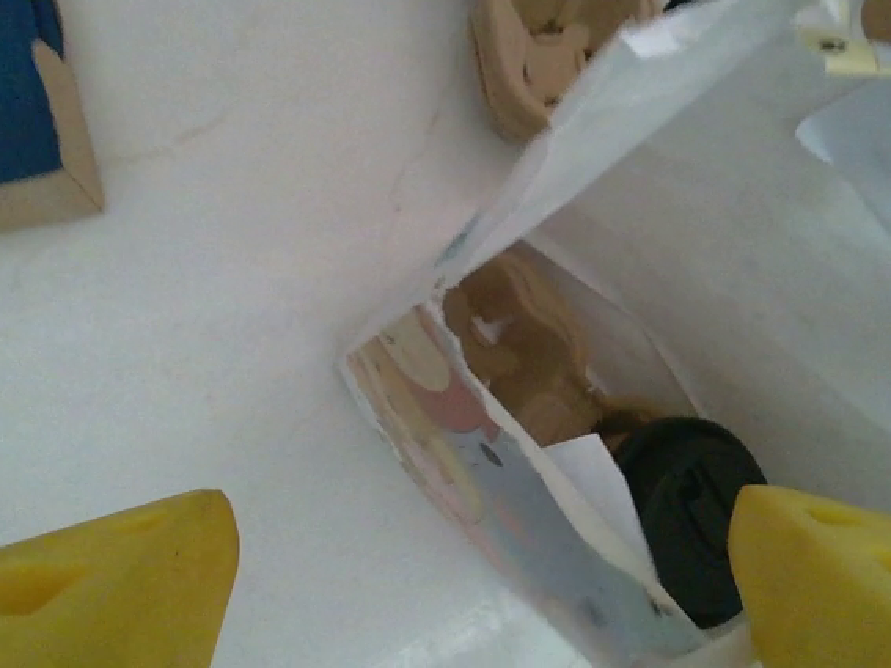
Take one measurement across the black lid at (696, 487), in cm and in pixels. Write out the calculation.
True size ≈ 8.1 cm
Endpoints: (672, 419), (741, 608)
Size in pixels = sqrt((741 - 672)^2 + (608 - 419)^2) = 201 px
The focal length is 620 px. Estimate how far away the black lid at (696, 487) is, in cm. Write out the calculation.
Depth = focal length * true size / size in pixels = 620 * 8.1 / 201 = 25.0 cm
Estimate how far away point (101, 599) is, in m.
0.06
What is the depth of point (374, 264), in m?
0.35
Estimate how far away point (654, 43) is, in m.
0.11
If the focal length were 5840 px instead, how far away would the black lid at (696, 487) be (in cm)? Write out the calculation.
Depth = focal length * true size / size in pixels = 5840 * 8.1 / 201 = 235.3 cm
